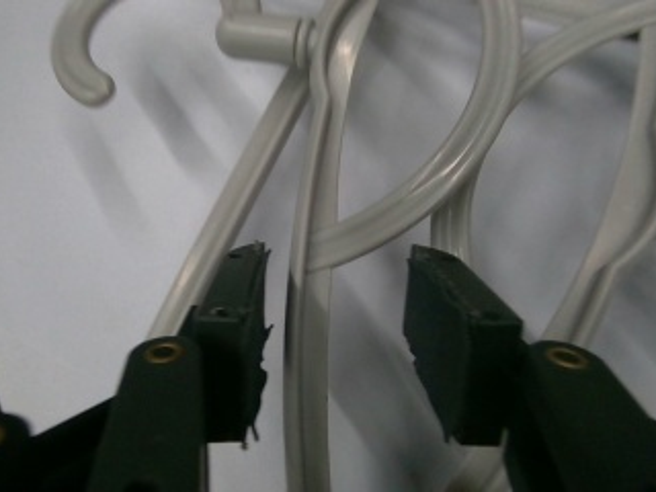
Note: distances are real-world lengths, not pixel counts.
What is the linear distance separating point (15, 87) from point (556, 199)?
0.704 ft

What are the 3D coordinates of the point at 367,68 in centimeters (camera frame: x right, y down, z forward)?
(1.4, -6.6, 16.6)

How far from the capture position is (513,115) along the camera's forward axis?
0.507 ft

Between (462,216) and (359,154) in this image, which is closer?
(462,216)

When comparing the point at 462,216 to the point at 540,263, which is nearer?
the point at 462,216

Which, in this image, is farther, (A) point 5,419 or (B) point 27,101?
(B) point 27,101

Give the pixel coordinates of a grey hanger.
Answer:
(310,339)

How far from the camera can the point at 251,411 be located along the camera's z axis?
2.98 inches

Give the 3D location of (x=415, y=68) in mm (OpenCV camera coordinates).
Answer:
(31, -64, 164)

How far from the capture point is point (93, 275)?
14.6 cm

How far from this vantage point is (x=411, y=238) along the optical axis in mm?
142

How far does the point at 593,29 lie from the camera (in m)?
0.13

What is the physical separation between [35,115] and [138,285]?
93 mm

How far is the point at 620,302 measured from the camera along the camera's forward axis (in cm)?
13.1

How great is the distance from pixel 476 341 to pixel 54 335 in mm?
134

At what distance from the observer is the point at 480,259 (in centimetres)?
13.8

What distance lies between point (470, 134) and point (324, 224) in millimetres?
44

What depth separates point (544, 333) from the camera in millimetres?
126
